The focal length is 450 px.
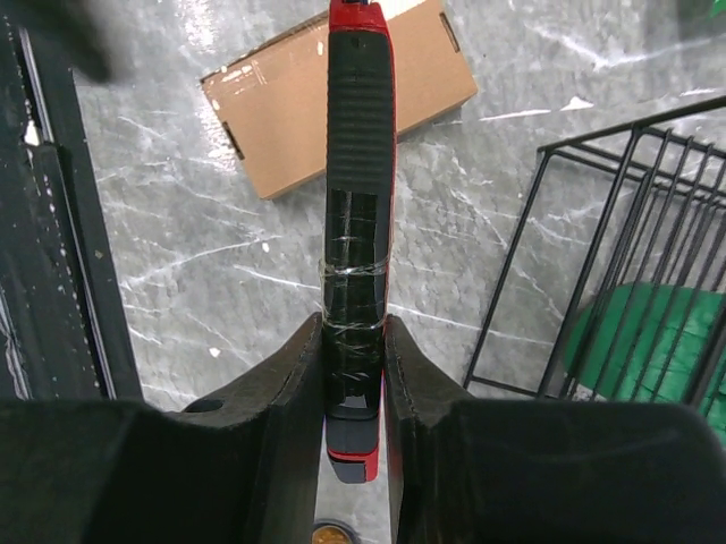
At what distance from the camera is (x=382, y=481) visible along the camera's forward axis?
42.8cm

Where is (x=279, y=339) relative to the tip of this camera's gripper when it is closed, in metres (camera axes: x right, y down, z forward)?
(-0.078, 0.045, 0.254)

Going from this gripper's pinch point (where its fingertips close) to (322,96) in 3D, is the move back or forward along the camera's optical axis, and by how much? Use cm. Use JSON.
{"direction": "forward", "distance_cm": 17.1}

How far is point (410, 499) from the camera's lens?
62 mm

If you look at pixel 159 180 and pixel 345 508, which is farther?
pixel 345 508

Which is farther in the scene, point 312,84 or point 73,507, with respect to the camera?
point 312,84

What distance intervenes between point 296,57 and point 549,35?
215 mm

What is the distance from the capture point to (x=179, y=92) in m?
0.367

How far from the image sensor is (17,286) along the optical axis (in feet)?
1.258

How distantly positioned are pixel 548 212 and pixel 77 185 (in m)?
0.409

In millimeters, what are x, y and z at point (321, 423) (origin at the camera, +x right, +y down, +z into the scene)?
(-15, 46, 133)

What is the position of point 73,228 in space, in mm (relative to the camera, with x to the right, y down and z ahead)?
(-258, -36, 382)

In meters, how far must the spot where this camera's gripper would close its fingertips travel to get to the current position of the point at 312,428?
0.043

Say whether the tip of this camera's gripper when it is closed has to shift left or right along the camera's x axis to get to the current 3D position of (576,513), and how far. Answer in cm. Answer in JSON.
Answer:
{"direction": "right", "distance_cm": 1.9}

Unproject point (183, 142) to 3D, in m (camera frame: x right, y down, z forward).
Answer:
(-0.159, -0.107, 0.373)

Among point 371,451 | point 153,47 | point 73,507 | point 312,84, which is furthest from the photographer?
point 153,47

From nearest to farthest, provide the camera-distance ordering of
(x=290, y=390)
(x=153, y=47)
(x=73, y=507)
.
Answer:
(x=73, y=507) → (x=290, y=390) → (x=153, y=47)

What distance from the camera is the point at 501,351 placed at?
413 millimetres

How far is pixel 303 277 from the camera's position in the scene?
15.54 inches

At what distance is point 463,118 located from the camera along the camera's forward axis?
0.380 meters

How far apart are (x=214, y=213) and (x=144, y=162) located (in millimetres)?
72

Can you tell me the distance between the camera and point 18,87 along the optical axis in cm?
36.1

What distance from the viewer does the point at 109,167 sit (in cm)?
37.4

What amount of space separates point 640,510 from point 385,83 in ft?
0.309

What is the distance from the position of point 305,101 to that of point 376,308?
24.5 cm

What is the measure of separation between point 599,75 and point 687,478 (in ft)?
1.407
